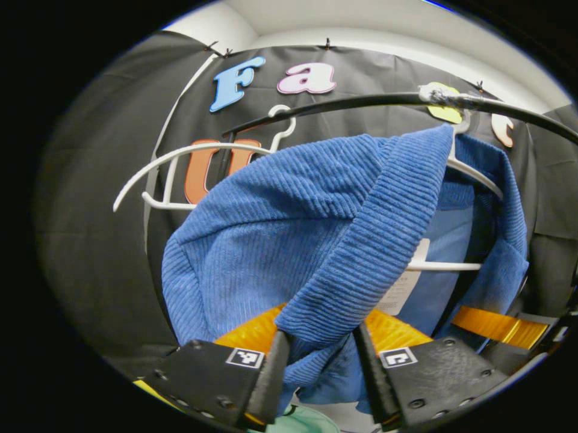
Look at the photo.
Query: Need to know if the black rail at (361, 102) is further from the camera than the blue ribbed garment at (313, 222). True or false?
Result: True
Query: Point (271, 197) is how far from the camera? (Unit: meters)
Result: Roughly 0.108 m
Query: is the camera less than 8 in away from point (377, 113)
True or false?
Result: False
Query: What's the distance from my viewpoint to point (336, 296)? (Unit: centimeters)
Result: Roughly 8.2 cm
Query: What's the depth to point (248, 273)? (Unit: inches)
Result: Roughly 4.6 in
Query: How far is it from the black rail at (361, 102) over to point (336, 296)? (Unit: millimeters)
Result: Roughly 197 mm
